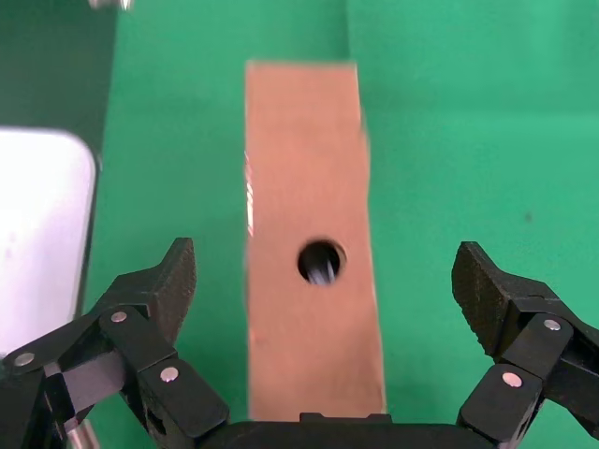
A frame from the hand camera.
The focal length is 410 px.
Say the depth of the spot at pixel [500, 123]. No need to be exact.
about 42 centimeters
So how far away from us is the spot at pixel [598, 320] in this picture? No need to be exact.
about 37 centimeters
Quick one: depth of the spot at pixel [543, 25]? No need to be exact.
about 45 centimeters
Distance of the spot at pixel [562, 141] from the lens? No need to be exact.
about 41 centimeters
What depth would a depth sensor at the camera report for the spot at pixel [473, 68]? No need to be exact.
about 44 centimeters
